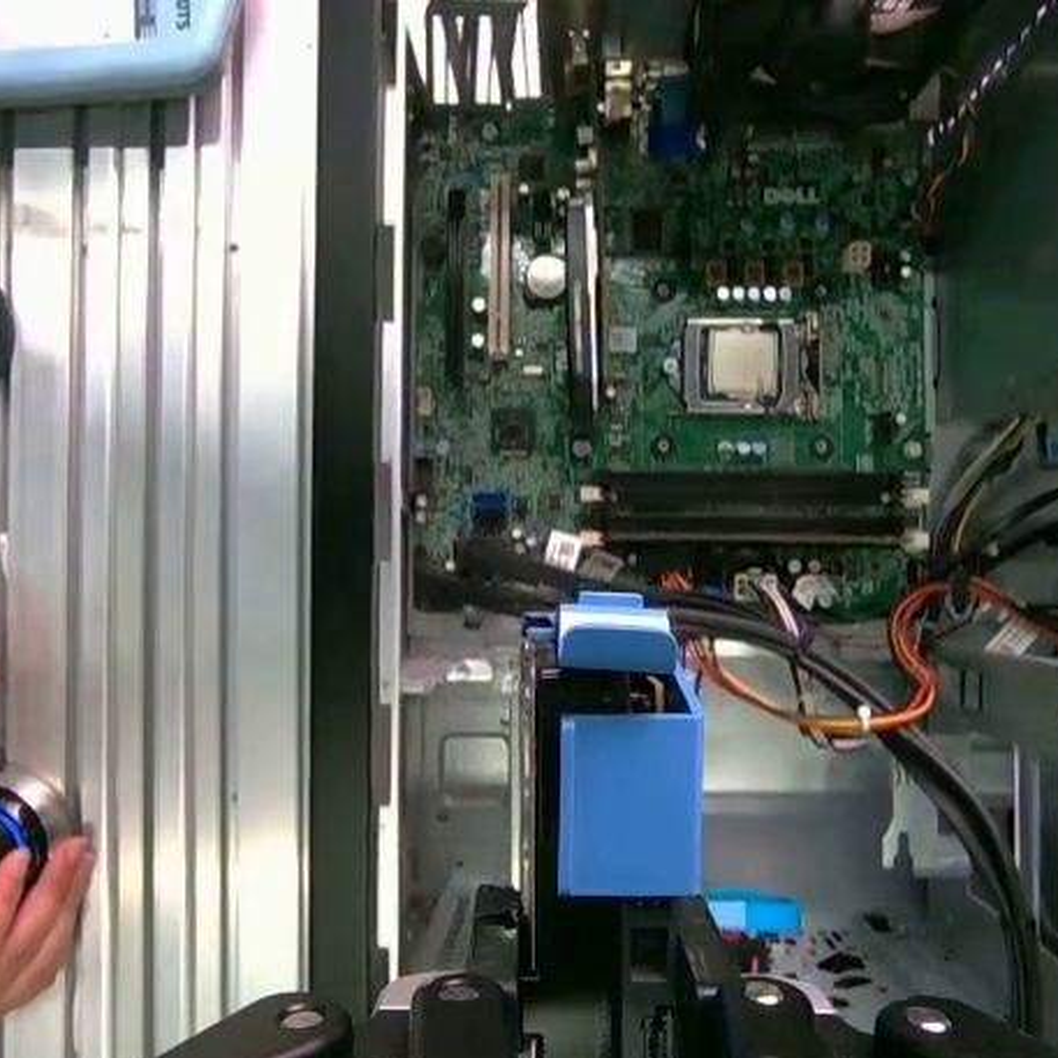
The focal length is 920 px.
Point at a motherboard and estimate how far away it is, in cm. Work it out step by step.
Location: (667, 376)
Edge pixels: (669, 93), (669, 570)
Size in pixels = 570 - 93 = 477 px
Actual size ≈ 21.5 cm
Distance from the camera = focal length × actual size / size in pixels = 920 × 21.5 / 477 = 41.5 cm
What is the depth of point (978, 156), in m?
0.394
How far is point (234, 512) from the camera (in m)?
0.461
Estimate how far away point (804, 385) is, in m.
0.430
